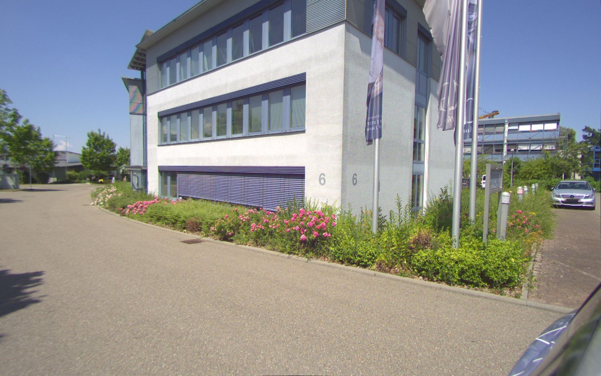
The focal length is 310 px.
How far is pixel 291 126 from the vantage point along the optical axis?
11.9 m

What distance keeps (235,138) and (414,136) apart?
8.05 meters

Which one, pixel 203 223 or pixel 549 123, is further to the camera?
pixel 549 123

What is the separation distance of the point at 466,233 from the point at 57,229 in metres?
11.0

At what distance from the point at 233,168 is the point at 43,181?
2127 inches

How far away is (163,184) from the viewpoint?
19.7 m

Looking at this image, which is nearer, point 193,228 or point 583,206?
point 193,228

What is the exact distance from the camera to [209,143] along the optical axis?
50.4 feet

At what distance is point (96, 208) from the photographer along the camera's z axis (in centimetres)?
1584

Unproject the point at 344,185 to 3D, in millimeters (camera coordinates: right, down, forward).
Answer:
(1564, 38, 10154)

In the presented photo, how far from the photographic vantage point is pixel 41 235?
330 inches

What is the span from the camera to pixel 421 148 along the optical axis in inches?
615

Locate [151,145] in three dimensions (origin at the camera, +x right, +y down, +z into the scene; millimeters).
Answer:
(-9268, -2418, 19913)

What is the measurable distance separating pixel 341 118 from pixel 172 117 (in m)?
12.3

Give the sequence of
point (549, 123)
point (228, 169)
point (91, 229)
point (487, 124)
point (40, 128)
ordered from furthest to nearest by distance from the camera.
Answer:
point (40, 128)
point (487, 124)
point (549, 123)
point (228, 169)
point (91, 229)

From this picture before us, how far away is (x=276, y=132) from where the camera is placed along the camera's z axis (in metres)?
12.1

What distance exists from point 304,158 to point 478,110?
5.91 metres

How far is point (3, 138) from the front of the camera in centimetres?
2988

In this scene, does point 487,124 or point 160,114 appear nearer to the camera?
point 160,114

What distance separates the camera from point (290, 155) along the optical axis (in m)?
11.6

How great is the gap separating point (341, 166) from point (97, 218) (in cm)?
946

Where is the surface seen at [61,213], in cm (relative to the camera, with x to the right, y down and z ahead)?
(-1039, 123, 1373)

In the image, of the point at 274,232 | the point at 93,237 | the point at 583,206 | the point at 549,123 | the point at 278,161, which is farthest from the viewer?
the point at 549,123
